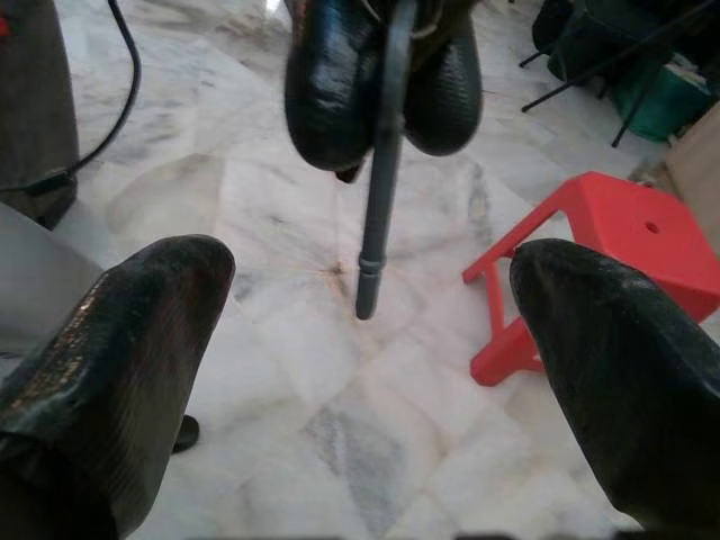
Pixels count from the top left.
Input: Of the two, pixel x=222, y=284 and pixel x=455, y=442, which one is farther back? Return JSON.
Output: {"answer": "pixel x=455, y=442"}
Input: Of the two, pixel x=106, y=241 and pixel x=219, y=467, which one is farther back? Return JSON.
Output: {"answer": "pixel x=106, y=241"}
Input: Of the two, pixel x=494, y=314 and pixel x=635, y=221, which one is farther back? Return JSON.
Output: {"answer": "pixel x=494, y=314"}
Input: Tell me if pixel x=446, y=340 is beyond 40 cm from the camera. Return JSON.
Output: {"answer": true}
